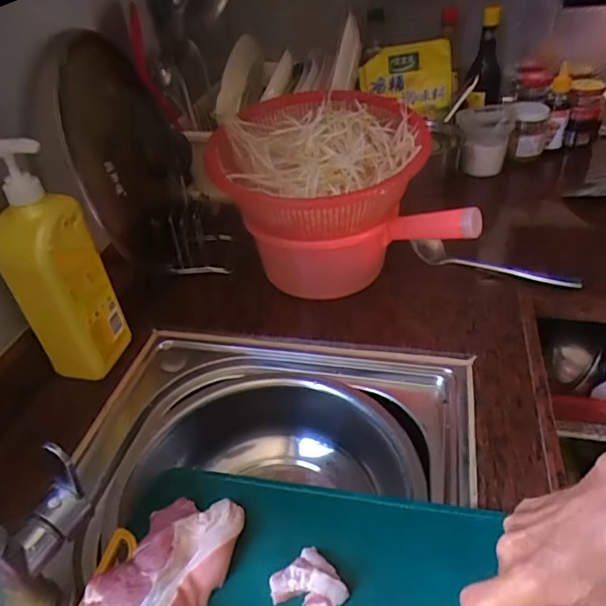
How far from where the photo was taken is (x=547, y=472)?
1.550 feet

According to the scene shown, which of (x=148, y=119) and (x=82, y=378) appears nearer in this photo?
(x=82, y=378)

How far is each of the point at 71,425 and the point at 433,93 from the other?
89.3 cm

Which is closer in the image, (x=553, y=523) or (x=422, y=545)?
(x=553, y=523)

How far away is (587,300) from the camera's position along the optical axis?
0.67 metres

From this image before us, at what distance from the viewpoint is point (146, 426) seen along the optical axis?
22.87 inches

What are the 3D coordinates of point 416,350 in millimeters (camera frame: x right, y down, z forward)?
(141, 59, 619)

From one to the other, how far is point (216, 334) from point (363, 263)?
22.0cm

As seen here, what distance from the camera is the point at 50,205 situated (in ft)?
1.68

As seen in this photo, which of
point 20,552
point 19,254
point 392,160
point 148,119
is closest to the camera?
point 20,552

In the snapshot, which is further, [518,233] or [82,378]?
[518,233]

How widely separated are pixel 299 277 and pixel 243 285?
120 millimetres

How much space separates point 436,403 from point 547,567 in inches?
12.08

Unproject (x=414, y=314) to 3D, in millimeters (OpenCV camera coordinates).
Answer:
(151, 16, 674)

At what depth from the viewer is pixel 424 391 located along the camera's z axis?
60.3cm

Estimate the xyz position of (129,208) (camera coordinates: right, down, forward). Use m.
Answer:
(-0.245, -0.133, 0.703)

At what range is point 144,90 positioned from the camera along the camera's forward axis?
2.406 ft

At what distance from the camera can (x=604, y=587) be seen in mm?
272

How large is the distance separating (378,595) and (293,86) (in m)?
0.91

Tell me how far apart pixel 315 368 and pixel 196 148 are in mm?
403

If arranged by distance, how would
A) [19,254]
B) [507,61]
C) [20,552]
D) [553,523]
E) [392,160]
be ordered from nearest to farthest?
[553,523] < [20,552] < [19,254] < [392,160] < [507,61]

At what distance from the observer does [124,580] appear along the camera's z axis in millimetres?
400

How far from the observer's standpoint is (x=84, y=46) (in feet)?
2.01
